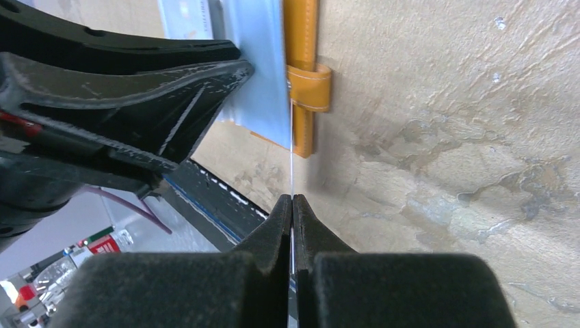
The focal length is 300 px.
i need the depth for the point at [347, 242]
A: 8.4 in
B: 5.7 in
A
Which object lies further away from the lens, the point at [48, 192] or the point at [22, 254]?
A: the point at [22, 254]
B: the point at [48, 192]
A
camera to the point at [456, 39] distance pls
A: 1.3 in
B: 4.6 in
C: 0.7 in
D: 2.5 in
B
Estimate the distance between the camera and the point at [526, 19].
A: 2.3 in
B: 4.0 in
B
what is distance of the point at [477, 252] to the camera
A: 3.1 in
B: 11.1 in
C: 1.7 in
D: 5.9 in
D
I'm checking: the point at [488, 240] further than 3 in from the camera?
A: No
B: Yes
B
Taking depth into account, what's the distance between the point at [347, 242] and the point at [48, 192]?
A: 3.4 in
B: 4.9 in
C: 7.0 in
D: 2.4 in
C
